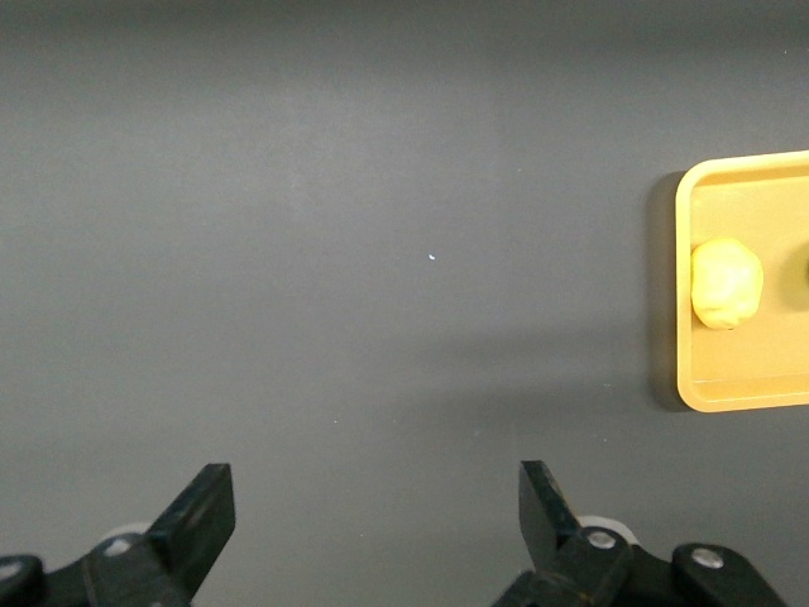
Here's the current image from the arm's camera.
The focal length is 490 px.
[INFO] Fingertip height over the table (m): 0.377
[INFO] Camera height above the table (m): 0.530
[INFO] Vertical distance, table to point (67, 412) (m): 0.000
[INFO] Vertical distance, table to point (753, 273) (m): 0.051
